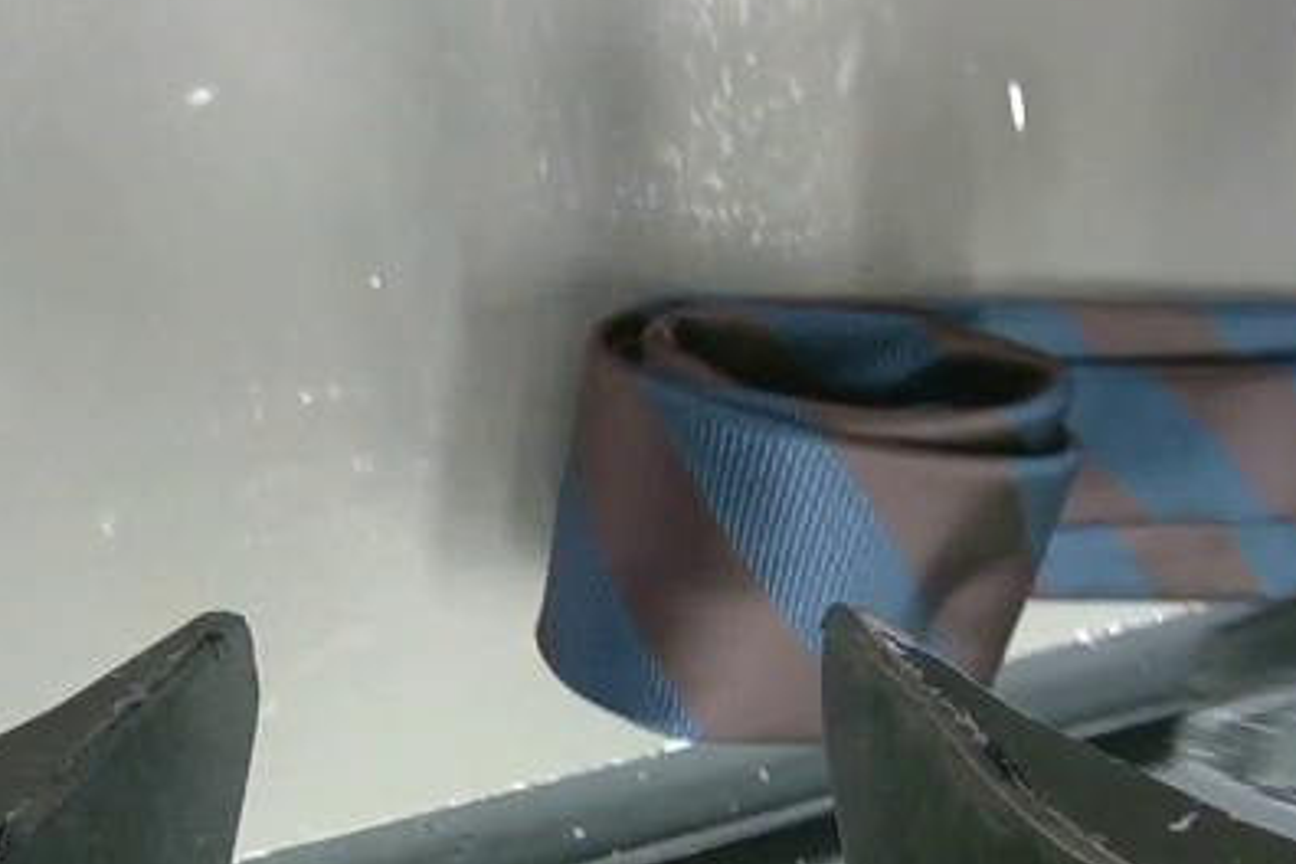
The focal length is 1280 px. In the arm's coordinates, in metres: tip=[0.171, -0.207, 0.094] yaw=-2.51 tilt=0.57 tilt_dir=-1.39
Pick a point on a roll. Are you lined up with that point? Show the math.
Roll: pixel (819, 505)
Where the gripper would land: (411, 424)
Error right in the picture: about 0.051 m
Error up in the picture: about 0.000 m
Picture right, in the arm's axes = (cos(yaw), sin(yaw)) = (cos(-2.51), sin(-2.51)) = (-0.807, -0.590)
Picture up, in the arm's axes = (-sin(yaw), cos(yaw)) = (0.590, -0.807)
Move = error right * picture right + error up * picture up = 0.051 * (-0.807, -0.590) + 0.000 * (0.590, -0.807) = (-0.041, -0.030) m
New position = tip + move = (0.171, -0.207) + (-0.041, -0.030) = (0.130, -0.237) m
Length of the move = sqrt((-0.041)^2 + (-0.030)^2) = 0.051 m
Lined up (within 0.02 m)? 0.051 >= 0.02, so no
